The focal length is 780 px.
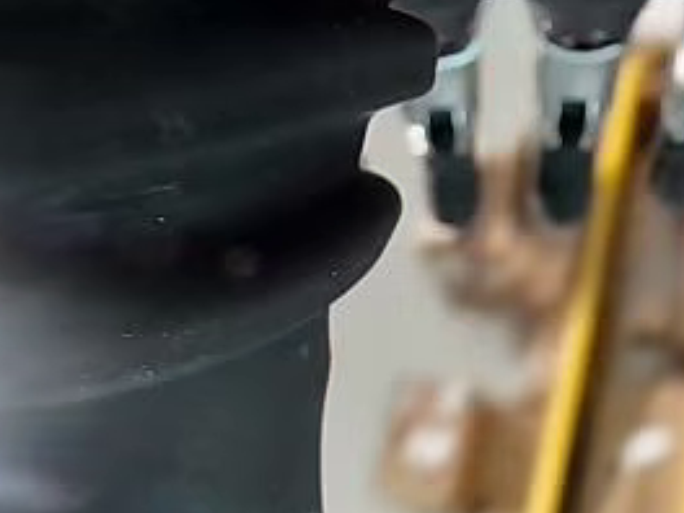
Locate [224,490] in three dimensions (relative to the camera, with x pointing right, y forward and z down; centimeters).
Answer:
(-1.0, 6.8, 2.0)

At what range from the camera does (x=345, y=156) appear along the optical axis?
67mm

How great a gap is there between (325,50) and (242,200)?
1.2 centimetres

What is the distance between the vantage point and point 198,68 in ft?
0.17

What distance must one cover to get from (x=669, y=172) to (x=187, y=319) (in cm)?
14.0

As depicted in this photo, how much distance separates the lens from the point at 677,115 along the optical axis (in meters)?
0.15

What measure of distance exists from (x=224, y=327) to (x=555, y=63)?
10.8cm

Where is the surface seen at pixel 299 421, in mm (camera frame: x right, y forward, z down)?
(-4, 71, 15)

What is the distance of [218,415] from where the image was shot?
0.212 feet

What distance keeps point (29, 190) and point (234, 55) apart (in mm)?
15

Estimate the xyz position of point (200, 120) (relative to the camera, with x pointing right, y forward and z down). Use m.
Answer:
(-0.009, 0.052, -0.009)

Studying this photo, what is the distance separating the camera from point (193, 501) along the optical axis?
66mm

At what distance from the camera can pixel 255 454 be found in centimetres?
6.8

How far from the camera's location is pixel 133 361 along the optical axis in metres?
0.06

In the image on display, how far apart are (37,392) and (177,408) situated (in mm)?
11

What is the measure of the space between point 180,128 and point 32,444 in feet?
0.09

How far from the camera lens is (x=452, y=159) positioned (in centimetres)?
17.2

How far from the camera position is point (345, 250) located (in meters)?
0.06
